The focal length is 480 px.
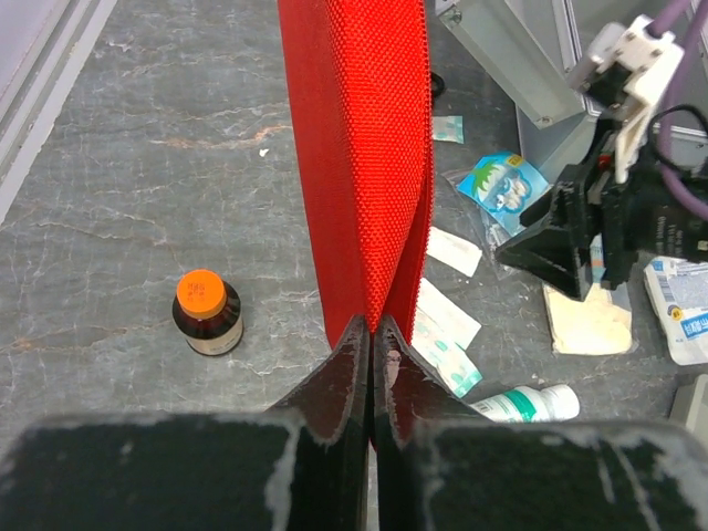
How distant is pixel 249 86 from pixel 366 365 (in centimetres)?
45.0

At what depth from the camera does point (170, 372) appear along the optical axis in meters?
0.374

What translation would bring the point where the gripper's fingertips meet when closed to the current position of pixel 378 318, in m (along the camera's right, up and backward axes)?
(0.001, 0.005, 0.022)

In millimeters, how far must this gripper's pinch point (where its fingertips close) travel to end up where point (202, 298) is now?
181

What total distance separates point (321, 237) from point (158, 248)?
0.983 feet

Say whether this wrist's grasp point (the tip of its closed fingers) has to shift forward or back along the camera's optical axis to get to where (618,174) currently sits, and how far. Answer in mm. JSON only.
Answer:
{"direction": "forward", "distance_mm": 114}

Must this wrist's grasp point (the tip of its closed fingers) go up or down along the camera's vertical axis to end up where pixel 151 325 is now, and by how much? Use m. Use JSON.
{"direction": "down", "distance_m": 0.028}

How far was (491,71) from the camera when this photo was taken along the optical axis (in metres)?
0.361

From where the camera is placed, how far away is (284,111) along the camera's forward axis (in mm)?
486

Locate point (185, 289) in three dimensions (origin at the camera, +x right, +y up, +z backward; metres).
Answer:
(-0.104, -0.015, -0.301)

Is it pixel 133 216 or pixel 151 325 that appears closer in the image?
pixel 151 325

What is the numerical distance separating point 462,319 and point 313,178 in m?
0.306

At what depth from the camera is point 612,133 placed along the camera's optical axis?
0.920 ft

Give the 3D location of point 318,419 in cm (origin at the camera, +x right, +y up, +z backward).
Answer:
(-0.5, -2.4, -7.4)

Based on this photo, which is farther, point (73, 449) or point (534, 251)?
point (534, 251)

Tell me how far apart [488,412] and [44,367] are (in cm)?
33.2

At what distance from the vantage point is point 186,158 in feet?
1.465

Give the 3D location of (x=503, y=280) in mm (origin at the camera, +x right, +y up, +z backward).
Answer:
(145, -14, -453)

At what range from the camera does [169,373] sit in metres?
0.373

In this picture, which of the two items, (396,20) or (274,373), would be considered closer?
(396,20)

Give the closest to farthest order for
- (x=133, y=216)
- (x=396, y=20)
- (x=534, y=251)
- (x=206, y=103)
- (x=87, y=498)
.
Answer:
(x=87, y=498) → (x=396, y=20) → (x=534, y=251) → (x=133, y=216) → (x=206, y=103)

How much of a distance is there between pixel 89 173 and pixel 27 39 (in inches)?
7.67

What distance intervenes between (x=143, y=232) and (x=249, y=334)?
12.7cm

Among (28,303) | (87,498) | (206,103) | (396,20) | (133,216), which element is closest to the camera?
(87,498)

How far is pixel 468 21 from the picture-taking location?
322mm

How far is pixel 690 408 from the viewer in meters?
0.397

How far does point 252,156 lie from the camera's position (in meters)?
0.459
